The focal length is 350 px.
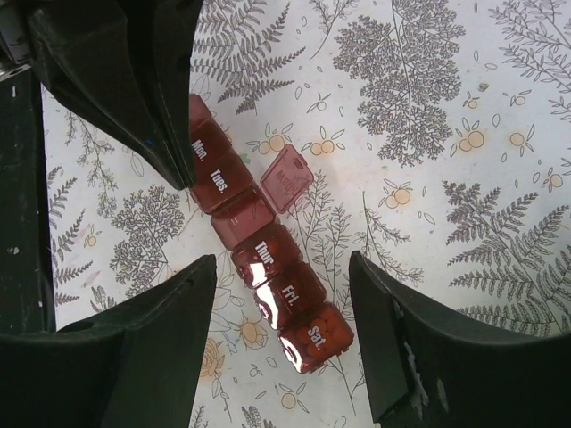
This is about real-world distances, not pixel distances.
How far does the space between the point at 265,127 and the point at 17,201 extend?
0.223 m

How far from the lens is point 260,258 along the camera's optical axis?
21.5cm

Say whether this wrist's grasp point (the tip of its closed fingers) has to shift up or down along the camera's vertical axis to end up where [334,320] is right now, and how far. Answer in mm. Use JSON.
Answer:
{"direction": "down", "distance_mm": 40}

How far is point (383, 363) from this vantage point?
98 millimetres

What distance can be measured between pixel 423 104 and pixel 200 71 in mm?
171

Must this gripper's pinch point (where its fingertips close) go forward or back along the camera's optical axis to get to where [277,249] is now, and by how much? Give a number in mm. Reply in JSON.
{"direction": "forward", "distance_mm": 66}

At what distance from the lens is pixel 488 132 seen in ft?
0.734

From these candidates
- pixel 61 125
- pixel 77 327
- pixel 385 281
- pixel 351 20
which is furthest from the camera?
pixel 61 125

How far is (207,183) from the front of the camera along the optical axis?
229 mm

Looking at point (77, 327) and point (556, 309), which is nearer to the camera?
point (77, 327)

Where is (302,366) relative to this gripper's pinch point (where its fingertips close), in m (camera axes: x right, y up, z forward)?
(0.011, -0.065, 0.050)

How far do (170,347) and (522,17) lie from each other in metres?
0.290

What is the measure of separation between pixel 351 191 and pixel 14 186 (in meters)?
0.284

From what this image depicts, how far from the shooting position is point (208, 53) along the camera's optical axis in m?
0.278

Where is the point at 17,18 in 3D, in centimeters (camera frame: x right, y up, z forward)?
(-7.3, 5.4, 9.5)

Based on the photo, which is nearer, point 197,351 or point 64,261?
point 197,351

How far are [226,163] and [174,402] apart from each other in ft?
0.530

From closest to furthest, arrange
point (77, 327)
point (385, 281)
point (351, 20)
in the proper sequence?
point (77, 327), point (385, 281), point (351, 20)

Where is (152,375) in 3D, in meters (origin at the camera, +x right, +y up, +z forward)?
(-0.030, -0.036, 0.079)

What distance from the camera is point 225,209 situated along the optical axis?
8.95 inches

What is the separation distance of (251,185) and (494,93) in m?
0.171

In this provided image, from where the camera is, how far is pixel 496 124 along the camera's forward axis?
224 millimetres

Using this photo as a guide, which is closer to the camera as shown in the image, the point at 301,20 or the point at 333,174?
the point at 333,174

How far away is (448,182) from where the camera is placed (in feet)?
0.733

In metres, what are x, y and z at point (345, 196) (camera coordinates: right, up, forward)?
(0.040, 0.014, 0.235)

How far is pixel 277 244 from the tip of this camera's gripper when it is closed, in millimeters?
67

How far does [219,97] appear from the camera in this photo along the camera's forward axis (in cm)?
26.9
